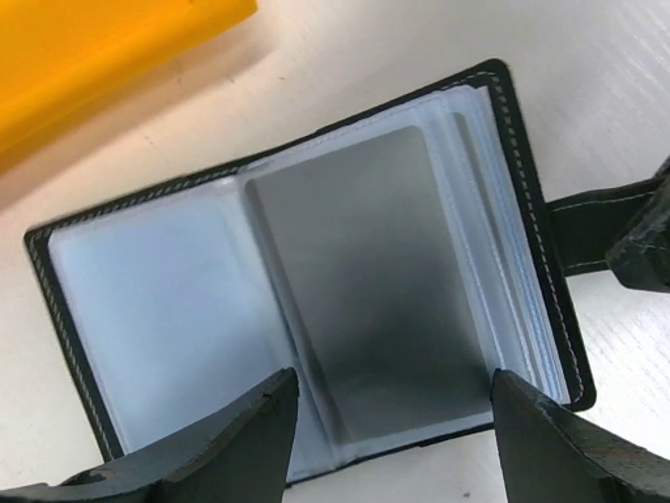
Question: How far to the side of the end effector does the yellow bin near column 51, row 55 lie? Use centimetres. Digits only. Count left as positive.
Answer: 8.6

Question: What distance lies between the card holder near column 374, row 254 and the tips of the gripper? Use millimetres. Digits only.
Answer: 37

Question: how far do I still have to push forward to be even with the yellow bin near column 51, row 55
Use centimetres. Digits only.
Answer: 5.1

